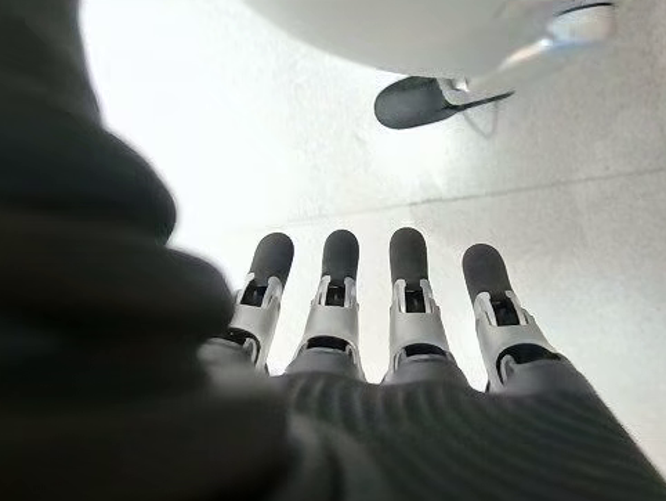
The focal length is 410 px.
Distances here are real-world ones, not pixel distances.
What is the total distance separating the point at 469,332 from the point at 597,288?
0.17 m

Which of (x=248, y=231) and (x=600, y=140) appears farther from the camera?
(x=248, y=231)

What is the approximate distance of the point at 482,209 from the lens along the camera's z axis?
51.2 cm

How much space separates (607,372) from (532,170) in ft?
0.96

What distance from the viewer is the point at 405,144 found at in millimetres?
509

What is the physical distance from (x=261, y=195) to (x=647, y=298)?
514 mm

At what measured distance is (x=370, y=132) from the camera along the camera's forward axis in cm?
51.5

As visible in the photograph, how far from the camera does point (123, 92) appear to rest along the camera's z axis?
57.6 centimetres

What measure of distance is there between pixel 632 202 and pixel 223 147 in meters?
0.52

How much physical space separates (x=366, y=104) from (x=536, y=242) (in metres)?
0.27

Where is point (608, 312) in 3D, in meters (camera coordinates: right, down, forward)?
(0.351, 0.078, 0.517)

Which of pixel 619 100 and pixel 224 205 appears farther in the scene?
pixel 224 205

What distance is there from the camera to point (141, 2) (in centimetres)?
53.1

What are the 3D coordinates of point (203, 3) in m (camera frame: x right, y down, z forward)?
(-0.161, -0.308, 0.515)

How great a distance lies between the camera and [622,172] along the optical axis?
0.46 metres

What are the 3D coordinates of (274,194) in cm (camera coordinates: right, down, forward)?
(-8.2, -7.9, 57.6)

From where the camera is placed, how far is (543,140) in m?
0.47

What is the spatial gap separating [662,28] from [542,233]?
241 mm

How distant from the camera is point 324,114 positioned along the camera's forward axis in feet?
1.72

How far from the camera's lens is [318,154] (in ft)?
1.78
